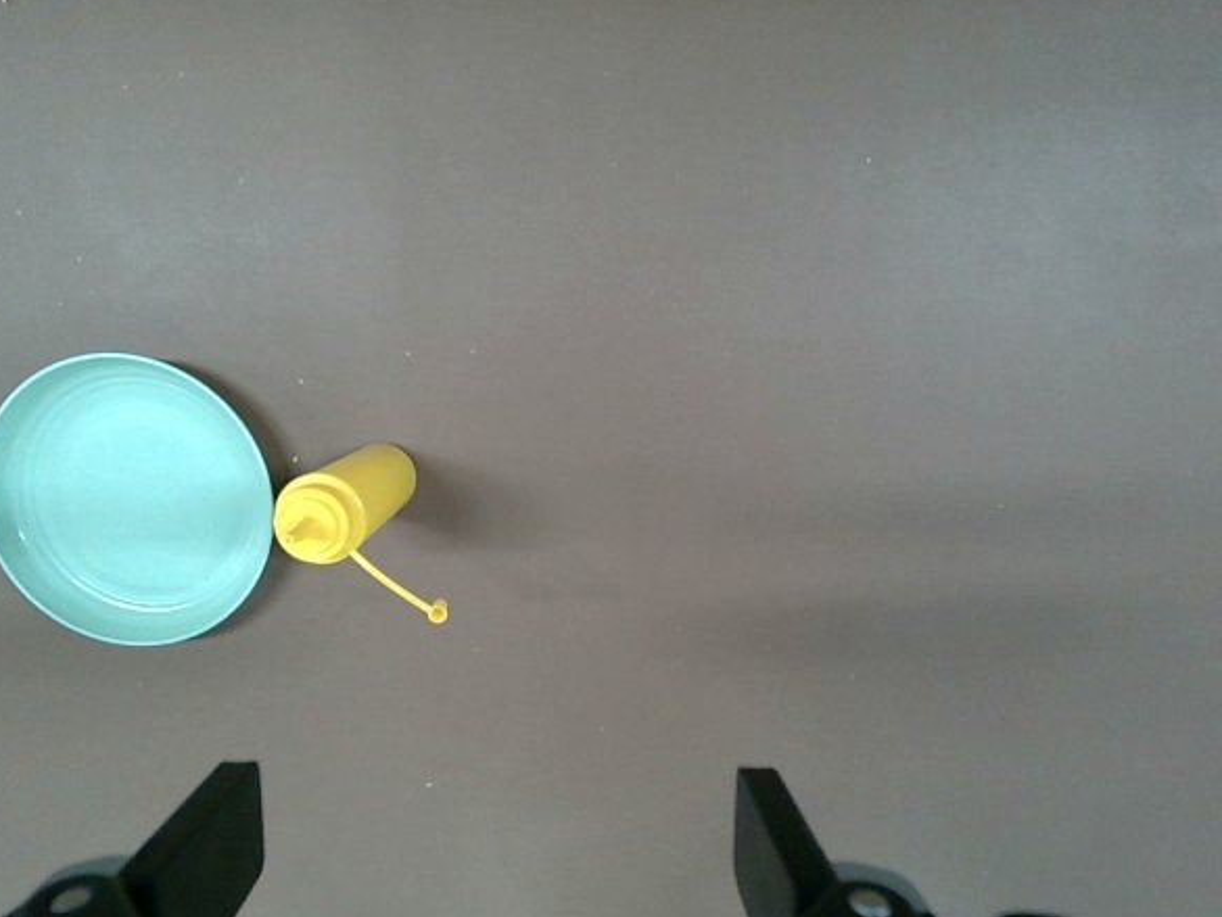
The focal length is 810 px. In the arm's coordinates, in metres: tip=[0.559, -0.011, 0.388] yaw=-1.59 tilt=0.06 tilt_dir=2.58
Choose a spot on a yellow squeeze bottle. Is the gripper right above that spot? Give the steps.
Yellow squeeze bottle: pixel (329, 512)
Where the gripper would land: (553, 484)
Error right in the picture ~ -0.108 m
Error up in the picture ~ 0.010 m (measured in the arm's xy plane; from this camera angle, the point appears below the landing spot)
Picture right, in the arm's axes = (cos(yaw), sin(yaw)) = (cos(-1.59), sin(-1.59)) = (-0.019, -1.000)
Picture up, in the arm's axes = (-sin(yaw), cos(yaw)) = (1.000, -0.019)
Move = error right * picture right + error up * picture up = -0.108 * (-0.019, -1.000) + 0.010 * (1.000, -0.019) = (0.012, 0.108) m
Goal = tip + move = (0.559, -0.011) + (0.012, 0.108) = (0.571, 0.097) m
Distance to move = sqrt(0.012**2 + 0.108**2) = 0.109 m
Lined up (within 0.02 m)? 0.109 >= 0.02, so no
